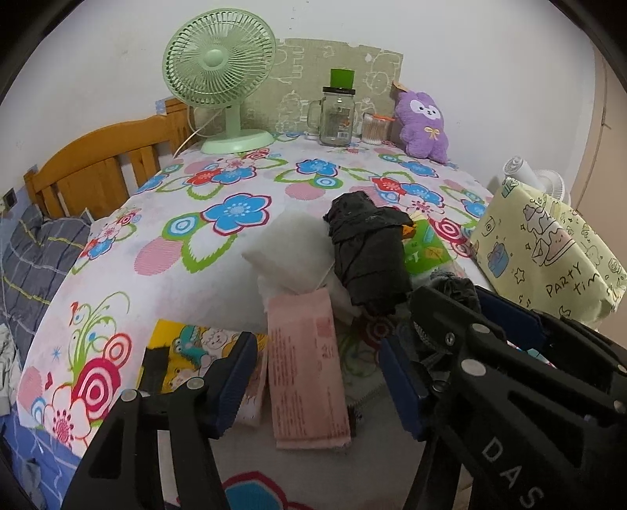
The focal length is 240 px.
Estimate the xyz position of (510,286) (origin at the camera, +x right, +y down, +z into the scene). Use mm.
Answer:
(176, 11, 167)

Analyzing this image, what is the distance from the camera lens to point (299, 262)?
159 millimetres

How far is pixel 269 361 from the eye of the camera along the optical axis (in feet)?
0.410

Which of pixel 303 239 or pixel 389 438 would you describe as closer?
pixel 389 438

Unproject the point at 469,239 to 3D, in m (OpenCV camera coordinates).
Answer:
(0.170, -0.038, 0.227)

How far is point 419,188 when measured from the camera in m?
0.354

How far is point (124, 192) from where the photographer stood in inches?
23.42

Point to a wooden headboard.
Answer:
(98,173)

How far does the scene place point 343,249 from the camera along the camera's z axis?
15.8 cm

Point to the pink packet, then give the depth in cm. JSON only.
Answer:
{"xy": [306, 369], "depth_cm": 12.1}

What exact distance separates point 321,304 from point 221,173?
31.9 cm

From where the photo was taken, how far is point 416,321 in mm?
105

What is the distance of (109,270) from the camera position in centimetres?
18.6

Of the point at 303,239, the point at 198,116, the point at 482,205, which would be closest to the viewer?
the point at 303,239

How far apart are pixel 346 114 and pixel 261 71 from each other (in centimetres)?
20.6

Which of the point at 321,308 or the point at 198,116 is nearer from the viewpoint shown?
the point at 321,308

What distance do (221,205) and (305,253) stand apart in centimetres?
17.1

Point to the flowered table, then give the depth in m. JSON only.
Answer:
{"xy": [235, 188], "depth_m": 0.310}

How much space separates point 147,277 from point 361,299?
18.8 centimetres

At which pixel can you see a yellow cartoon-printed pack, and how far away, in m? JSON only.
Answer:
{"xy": [192, 349], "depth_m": 0.116}

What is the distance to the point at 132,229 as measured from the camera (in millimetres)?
236
